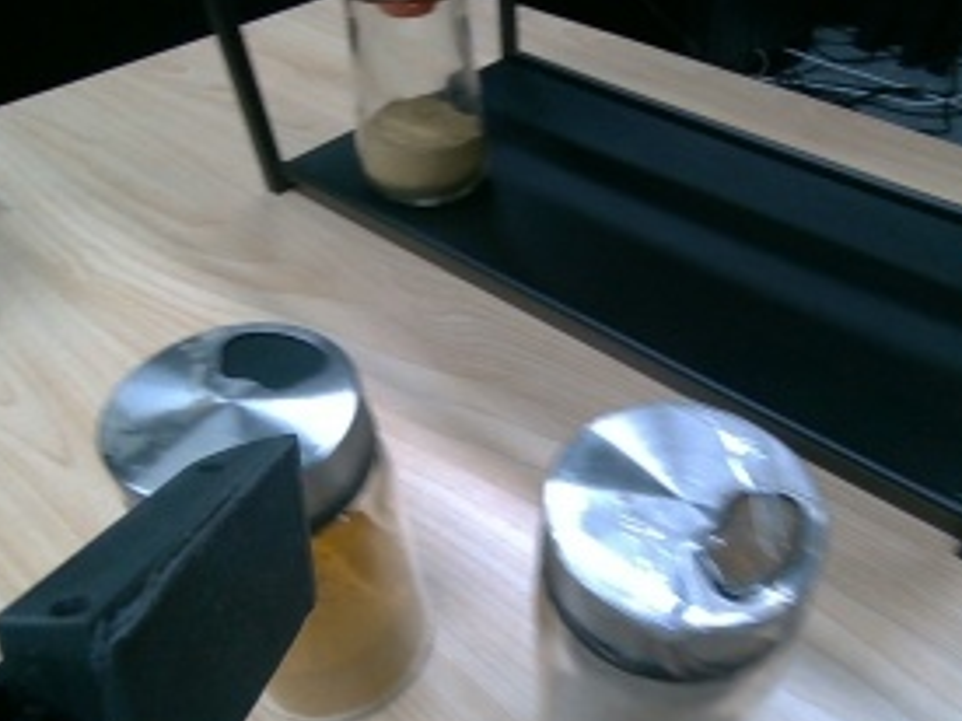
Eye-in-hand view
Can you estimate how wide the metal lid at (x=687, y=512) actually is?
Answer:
5.1 centimeters
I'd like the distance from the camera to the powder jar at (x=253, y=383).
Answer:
The depth is 15.3 centimeters.
